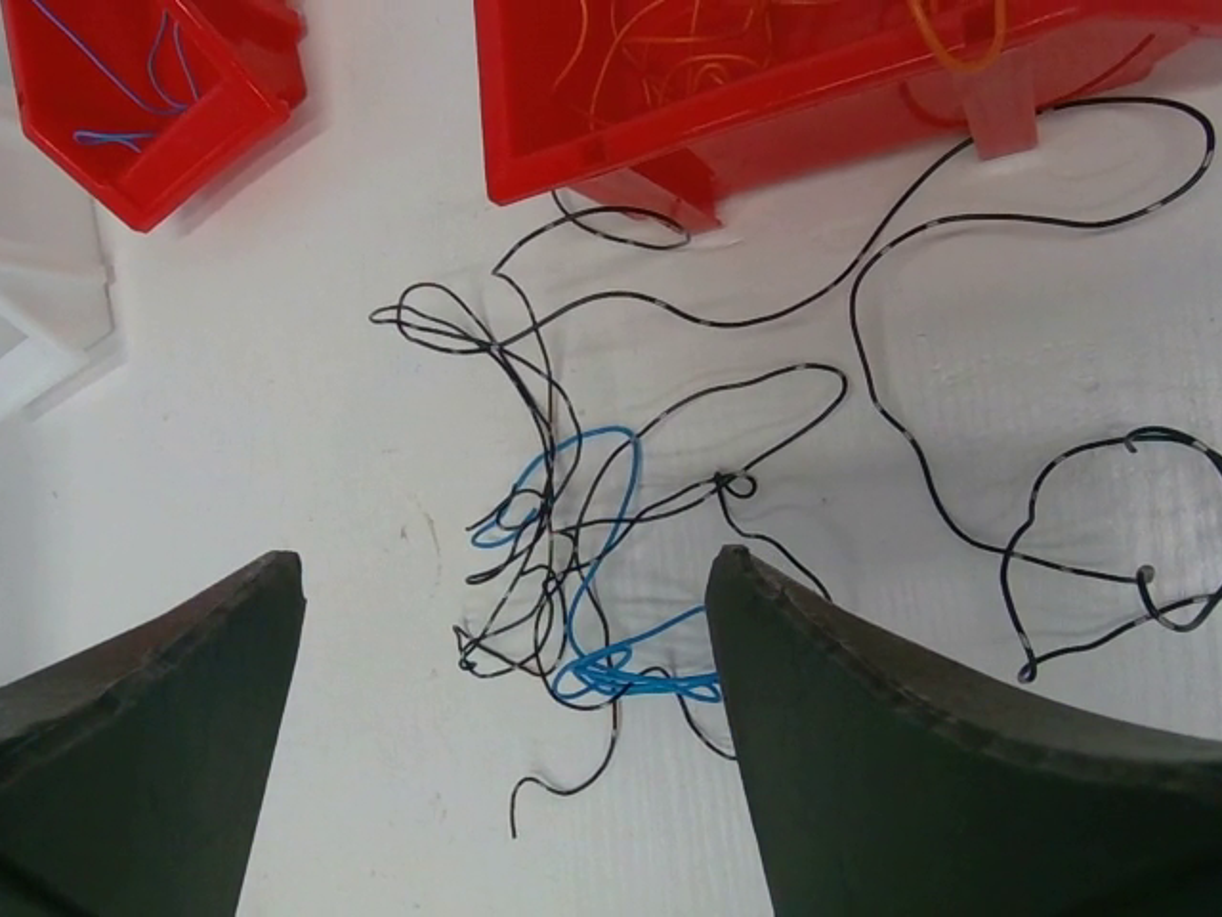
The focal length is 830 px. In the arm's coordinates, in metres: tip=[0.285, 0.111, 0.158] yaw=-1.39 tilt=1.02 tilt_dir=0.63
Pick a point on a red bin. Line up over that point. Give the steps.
Red bin: at (159, 81)
Spot straight below the gripper: (759, 511)
Error right in the image ~ -0.327 m
Error up in the image ~ 0.226 m
Image right, in the arm's axes = (cos(yaw), sin(yaw)) = (cos(-1.39), sin(-1.39)) = (0.180, -0.984)
Image up, in the arm's axes = (-sin(yaw), cos(yaw)) = (0.984, 0.180)
Move = error right * image right + error up * image up = -0.327 * (0.180, -0.984) + 0.226 * (0.984, 0.180) = (0.164, 0.362) m
Goal = tip + move = (0.285, 0.111) + (0.164, 0.362) = (0.449, 0.473) m
Length of the move = sqrt(0.164**2 + 0.362**2) = 0.397 m
Lined up already (within 0.02 m)? 0.397 >= 0.02, so no
